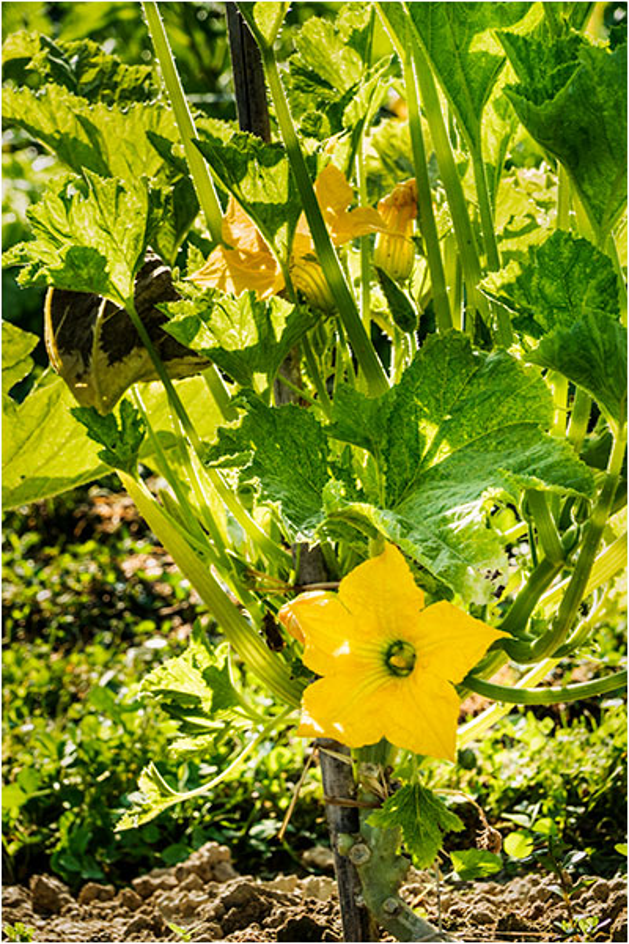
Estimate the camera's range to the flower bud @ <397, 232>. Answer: 1.301 meters
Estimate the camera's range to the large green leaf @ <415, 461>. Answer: 1.089 meters
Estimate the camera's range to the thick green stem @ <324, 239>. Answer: 1.178 meters
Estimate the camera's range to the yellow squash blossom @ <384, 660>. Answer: 1.155 meters
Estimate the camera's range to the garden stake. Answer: 1.319 meters
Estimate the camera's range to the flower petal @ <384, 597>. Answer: 1.125 meters
